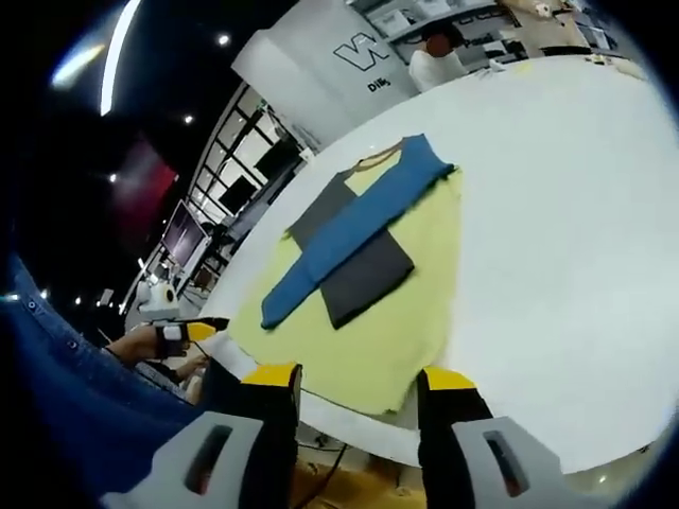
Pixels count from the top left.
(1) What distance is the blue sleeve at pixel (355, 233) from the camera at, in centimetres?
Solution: That's 27.2 cm.
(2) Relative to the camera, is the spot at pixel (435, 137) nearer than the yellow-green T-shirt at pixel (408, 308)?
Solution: no
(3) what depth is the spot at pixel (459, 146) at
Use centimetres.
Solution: Somewhere near 27.2 cm.
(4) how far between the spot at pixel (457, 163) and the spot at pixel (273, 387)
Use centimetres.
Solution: Roughly 29.9 cm in a straight line.
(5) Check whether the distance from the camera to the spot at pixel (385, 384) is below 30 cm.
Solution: yes
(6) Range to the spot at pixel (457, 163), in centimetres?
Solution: Approximately 24.6 cm.
